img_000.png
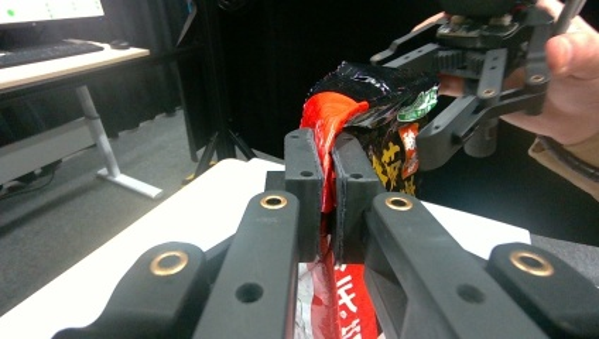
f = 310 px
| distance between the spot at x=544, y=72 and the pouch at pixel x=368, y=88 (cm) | 10.5 |
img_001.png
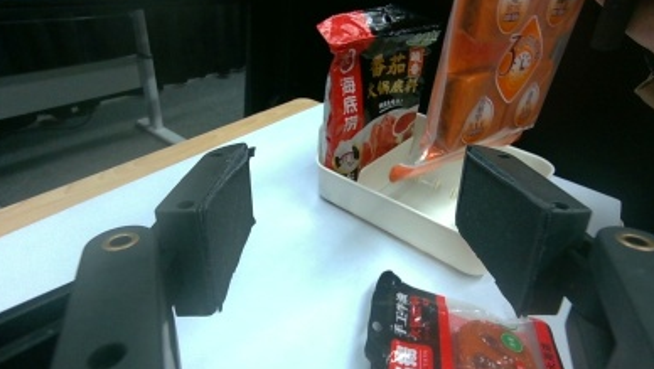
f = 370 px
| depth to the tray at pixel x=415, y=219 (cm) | 36.3 |
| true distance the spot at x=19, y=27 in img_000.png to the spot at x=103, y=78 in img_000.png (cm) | 72.7 |
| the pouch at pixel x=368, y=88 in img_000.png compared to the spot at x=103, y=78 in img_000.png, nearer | pouch at pixel x=368, y=88 in img_000.png |
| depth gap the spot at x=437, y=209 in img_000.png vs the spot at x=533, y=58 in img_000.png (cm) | 35.2 |
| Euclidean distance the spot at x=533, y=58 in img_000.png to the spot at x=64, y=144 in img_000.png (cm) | 187.4 |
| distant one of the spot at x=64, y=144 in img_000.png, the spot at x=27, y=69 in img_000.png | spot at x=64, y=144 in img_000.png |
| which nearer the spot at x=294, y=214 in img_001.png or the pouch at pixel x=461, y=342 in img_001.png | pouch at pixel x=461, y=342 in img_001.png |
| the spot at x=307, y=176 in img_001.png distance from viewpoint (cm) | 49.3 |
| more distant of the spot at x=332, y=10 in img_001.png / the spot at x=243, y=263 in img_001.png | spot at x=332, y=10 in img_001.png |
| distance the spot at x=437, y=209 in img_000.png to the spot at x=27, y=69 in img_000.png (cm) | 129.8 |
